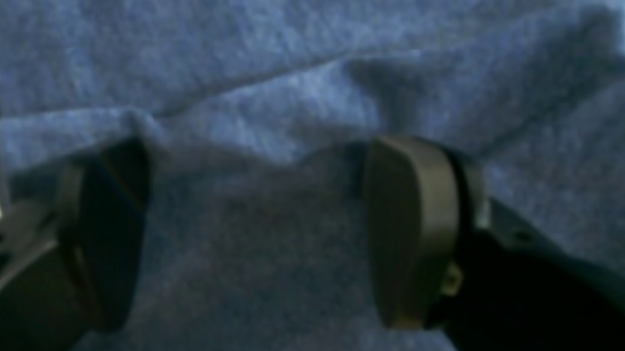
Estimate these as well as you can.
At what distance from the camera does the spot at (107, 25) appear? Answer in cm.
roughly 12.1 cm
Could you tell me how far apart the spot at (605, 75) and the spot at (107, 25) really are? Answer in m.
roughly 0.140 m
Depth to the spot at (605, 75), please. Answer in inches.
roughly 5.3 in
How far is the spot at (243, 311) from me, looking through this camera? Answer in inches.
roughly 4.5 in
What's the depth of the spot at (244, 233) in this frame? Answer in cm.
roughly 11.2 cm
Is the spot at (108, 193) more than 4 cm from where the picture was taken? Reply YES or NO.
YES
